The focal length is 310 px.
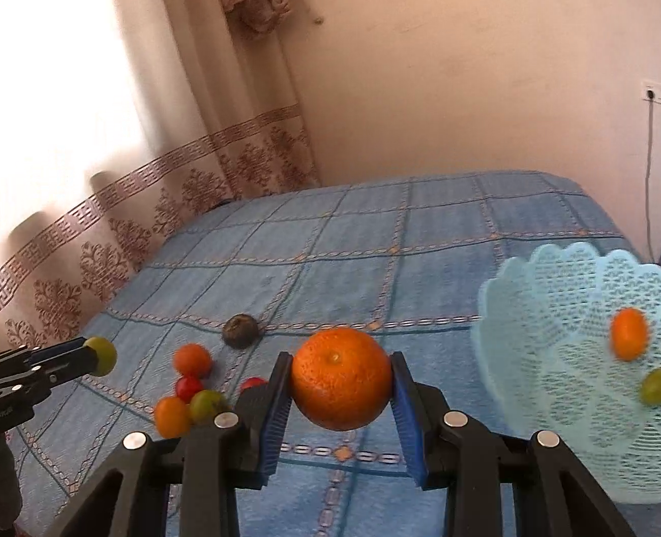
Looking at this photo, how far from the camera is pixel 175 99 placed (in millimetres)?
631

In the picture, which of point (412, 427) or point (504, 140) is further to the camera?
point (504, 140)

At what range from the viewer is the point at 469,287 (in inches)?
11.40

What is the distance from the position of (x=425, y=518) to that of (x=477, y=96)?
4.004 feet

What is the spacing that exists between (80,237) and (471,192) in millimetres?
694

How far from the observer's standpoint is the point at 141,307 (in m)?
0.423

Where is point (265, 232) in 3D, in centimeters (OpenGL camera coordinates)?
(-10.9, 6.0, -51.4)

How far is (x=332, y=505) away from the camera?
157mm

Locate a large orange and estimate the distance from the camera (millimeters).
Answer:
[341,378], 103 millimeters

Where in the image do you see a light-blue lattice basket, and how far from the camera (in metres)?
(570, 275), 0.206 metres

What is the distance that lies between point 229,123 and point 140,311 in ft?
2.127

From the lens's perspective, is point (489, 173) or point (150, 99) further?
point (150, 99)

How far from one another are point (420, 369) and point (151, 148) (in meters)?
0.724

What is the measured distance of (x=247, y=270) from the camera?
43.3 centimetres

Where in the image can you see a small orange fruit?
(628, 333)

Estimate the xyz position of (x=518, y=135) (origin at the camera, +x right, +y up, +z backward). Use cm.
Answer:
(70.8, 51.5, -95.5)

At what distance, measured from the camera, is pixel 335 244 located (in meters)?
0.430

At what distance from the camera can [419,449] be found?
0.068 m

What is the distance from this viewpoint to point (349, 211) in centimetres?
51.8

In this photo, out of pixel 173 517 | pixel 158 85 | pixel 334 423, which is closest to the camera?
pixel 334 423
